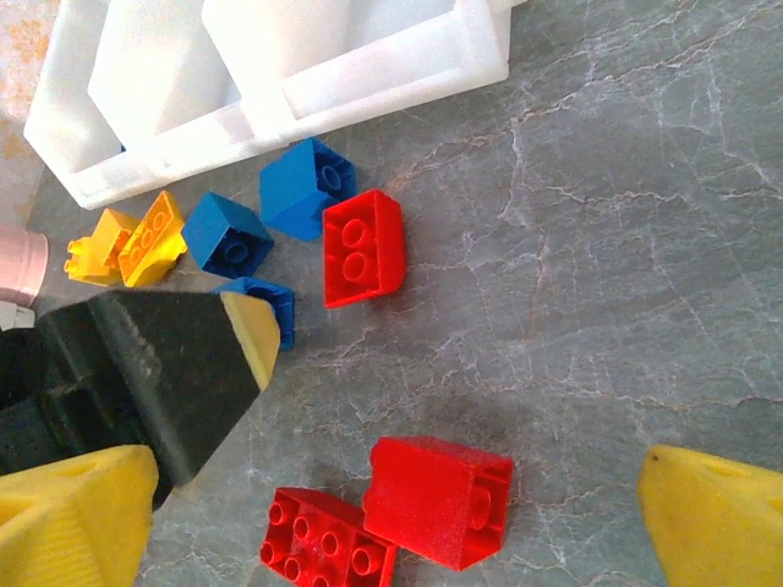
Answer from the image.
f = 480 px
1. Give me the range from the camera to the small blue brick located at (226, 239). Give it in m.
0.266 meters.
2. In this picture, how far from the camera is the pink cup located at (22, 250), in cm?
47.3 centimeters.
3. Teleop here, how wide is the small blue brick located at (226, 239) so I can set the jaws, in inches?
1.9 inches.
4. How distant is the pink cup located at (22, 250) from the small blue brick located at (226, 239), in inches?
13.7 inches.
